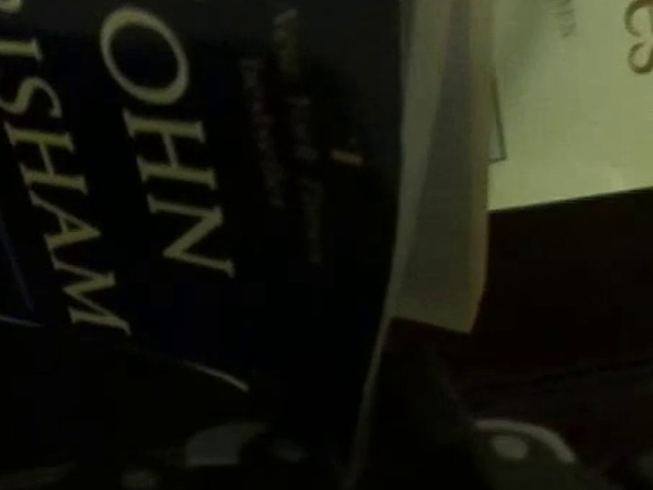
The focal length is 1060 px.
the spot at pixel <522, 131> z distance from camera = 0.236 m
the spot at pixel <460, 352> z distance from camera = 0.286 m
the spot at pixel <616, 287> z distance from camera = 0.273 m
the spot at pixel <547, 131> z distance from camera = 0.236 m
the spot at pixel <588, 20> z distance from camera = 0.224 m
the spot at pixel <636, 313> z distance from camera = 0.277 m
